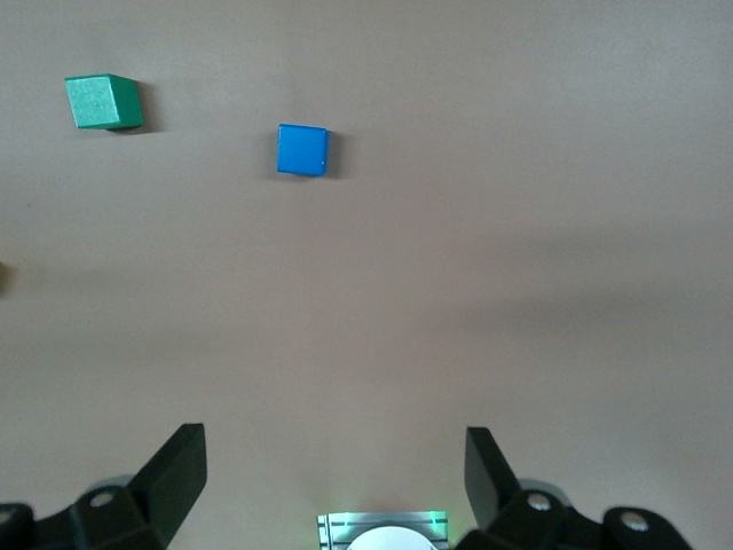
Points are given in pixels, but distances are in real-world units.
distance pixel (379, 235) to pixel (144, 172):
11.2 in.
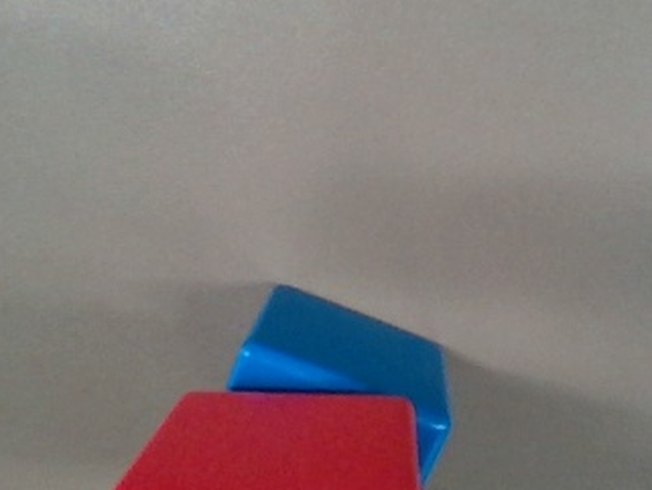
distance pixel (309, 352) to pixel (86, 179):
3.1 in.
